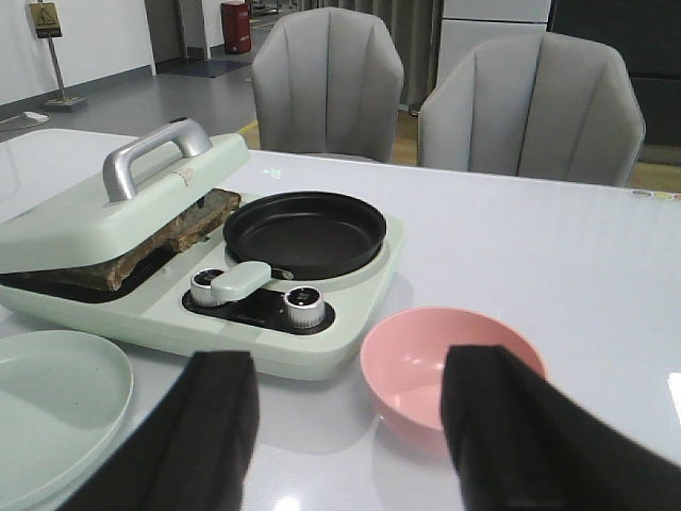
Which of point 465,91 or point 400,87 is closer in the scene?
point 465,91

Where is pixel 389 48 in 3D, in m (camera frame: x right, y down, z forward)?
(0.167, -0.619, 1.673)

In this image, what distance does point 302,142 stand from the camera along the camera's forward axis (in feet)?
6.027

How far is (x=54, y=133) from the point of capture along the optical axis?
3.470 feet

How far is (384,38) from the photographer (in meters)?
1.687

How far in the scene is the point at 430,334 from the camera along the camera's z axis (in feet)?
1.428

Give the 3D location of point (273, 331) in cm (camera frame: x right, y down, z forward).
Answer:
(-5.0, 6.9, 41.1)

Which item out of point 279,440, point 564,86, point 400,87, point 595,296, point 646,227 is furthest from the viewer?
point 400,87

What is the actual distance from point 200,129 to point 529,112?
3.161 ft

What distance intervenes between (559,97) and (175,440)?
130.5cm

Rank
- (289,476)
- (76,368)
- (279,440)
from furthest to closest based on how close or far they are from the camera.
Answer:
(76,368) > (279,440) > (289,476)

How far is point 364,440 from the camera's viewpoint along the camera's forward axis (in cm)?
39.4

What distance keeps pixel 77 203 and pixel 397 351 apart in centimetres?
31.5

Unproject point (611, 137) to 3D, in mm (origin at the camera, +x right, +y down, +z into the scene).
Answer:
(581, -223, 1122)

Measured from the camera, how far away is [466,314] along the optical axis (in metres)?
0.434

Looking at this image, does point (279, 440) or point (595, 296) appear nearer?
point (279, 440)

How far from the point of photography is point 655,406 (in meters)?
0.427

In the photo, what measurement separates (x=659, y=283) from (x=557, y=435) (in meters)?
0.603

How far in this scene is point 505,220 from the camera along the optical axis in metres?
0.718

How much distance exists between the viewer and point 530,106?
49.50 inches

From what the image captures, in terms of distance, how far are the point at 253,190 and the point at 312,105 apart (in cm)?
106.7

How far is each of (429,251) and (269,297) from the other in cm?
25.9

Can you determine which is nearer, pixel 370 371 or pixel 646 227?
pixel 370 371
